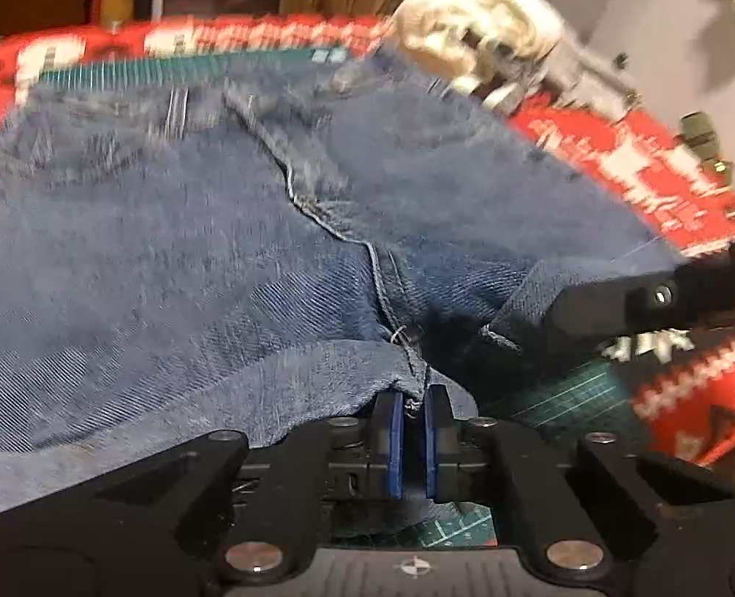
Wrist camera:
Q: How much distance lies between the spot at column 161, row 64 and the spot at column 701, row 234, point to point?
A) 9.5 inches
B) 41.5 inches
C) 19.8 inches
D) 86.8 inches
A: C
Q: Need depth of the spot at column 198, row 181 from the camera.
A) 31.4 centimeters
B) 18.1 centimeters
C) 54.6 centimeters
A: A
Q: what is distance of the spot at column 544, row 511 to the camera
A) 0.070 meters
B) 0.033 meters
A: A
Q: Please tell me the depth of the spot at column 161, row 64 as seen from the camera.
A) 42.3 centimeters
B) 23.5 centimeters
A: A
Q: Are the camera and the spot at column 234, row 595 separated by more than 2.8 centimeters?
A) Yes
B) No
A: A
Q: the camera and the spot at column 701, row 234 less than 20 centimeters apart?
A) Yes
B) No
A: B
